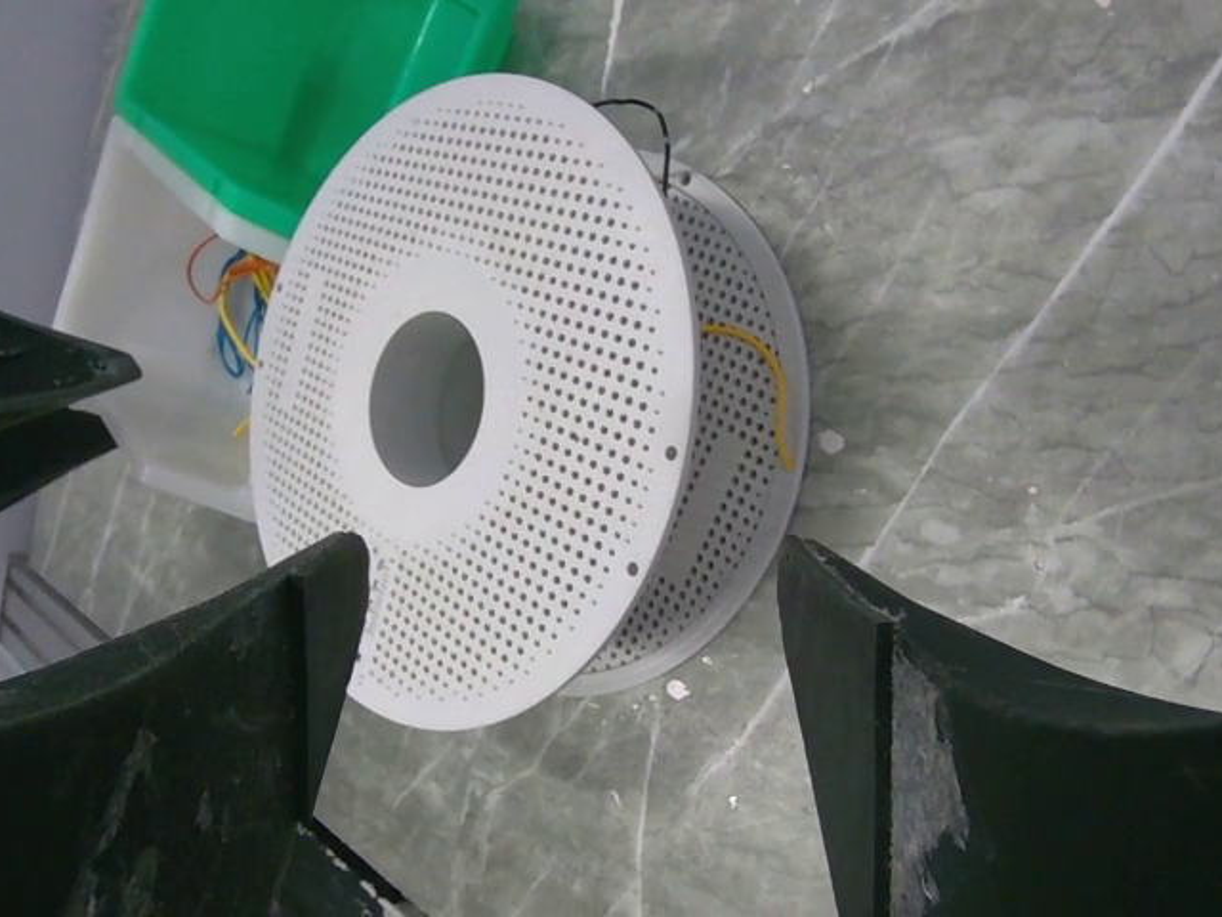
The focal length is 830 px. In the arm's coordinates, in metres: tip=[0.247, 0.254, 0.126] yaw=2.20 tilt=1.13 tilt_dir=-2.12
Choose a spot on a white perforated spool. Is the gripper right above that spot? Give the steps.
White perforated spool: at (489, 220)
Spot straight below the gripper: (836, 558)
Gap right in the image ≈ -0.073 m
Gap up in the image ≈ 0.098 m
Image right, in the arm's axes = (cos(yaw), sin(yaw)) = (cos(2.20), sin(2.20)) = (-0.589, 0.808)
Image up, in the arm's axes = (-sin(yaw), cos(yaw)) = (-0.808, -0.589)
Move = gap right × image right + gap up × image up = -0.073 × (-0.589, 0.808) + 0.098 × (-0.808, -0.589) = (-0.036, -0.117) m
Goal = tip + move = (0.247, 0.254) + (-0.036, -0.117) = (0.211, 0.137) m
Length of the move = √((-0.036)² + (-0.117)²) = 0.122 m
Lined up (within 0.02 m)? 0.122 ≥ 0.02, so no
